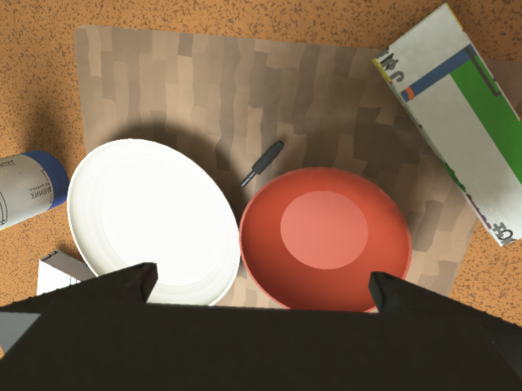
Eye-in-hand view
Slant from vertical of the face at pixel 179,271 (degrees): 90°
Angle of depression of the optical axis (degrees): 65°
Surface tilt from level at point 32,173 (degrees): 90°
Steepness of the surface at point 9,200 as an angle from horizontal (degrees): 90°
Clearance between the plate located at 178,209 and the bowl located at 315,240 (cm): 0.5 centimetres
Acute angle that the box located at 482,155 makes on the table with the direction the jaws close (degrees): 49°
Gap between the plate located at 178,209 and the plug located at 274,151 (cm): 1.3 centimetres
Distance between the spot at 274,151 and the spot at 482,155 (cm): 10.2 centimetres
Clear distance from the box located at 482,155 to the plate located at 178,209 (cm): 10.6 centimetres
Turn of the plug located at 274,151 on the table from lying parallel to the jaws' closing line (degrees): 51°
